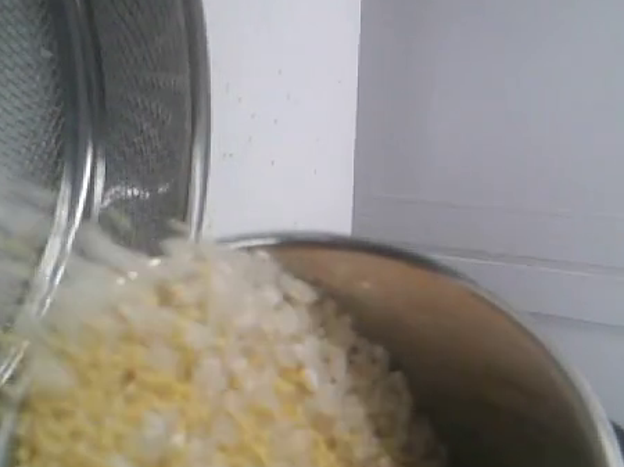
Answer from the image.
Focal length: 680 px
From the viewpoint of this photo, pixel (382, 183) is eight hundred ninety-six millimetres away.
The 3D distance between pixel (382, 183) and pixel (246, 71) comes to five hundred ninety-three millimetres.
As far as I can tell, pixel (246, 71) is three hundred fifteen millimetres from the camera.
Along the camera's viewing axis, pixel (480, 229) is eight hundred forty-three millimetres out.
Checking pixel (429, 269) against pixel (63, 61), the farther from the camera turns out to be pixel (63, 61).
Looking at pixel (458, 13) and pixel (2, 92), what sits nearer the lens is pixel (2, 92).
